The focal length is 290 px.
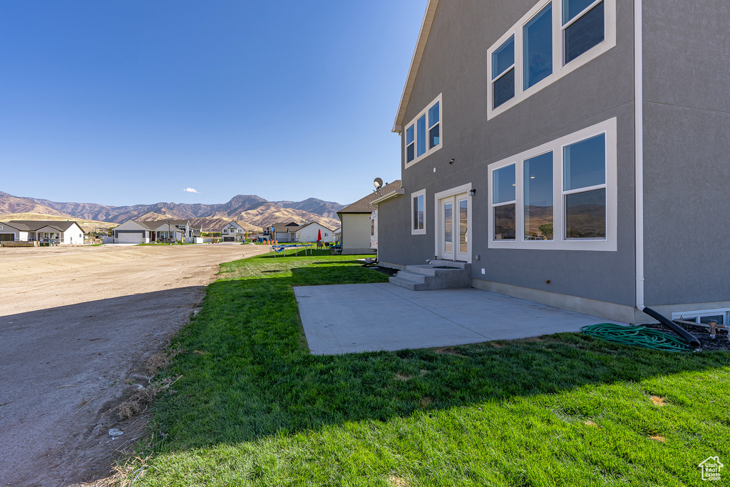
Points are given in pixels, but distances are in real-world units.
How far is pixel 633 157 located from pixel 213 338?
673cm

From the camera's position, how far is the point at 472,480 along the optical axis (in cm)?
160

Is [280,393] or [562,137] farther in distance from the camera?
[562,137]

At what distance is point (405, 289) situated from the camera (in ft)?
26.8

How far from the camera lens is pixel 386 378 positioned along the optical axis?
2.85m

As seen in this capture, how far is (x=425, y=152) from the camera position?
36.4ft

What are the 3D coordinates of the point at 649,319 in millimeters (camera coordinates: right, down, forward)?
(4218, 1119, 4316)

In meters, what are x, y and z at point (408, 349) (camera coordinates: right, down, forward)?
(0.54, 1.32, 3.63)

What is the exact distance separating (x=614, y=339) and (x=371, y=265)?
1262cm

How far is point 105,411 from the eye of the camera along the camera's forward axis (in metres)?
2.46

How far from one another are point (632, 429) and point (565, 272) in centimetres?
393

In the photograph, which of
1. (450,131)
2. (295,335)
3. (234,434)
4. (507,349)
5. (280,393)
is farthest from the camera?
(450,131)

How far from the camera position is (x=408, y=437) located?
6.49ft

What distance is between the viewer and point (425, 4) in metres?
10.5

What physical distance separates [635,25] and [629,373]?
493cm

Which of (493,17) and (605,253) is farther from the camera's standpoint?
(493,17)

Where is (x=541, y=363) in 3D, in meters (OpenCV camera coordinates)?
(1.88, 1.27, 3.10)

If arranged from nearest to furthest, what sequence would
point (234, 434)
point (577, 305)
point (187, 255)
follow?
point (234, 434) → point (577, 305) → point (187, 255)

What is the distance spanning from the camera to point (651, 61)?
14.1 feet

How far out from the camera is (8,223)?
60406 millimetres

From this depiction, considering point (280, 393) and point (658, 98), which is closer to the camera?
point (280, 393)

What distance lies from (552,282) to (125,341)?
728 centimetres

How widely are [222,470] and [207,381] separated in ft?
4.51
